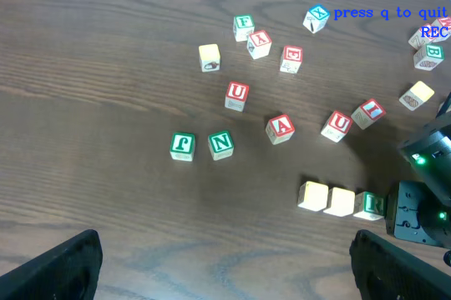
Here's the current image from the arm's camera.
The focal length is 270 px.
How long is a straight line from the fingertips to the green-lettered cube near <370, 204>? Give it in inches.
Looks like 12.8 in.
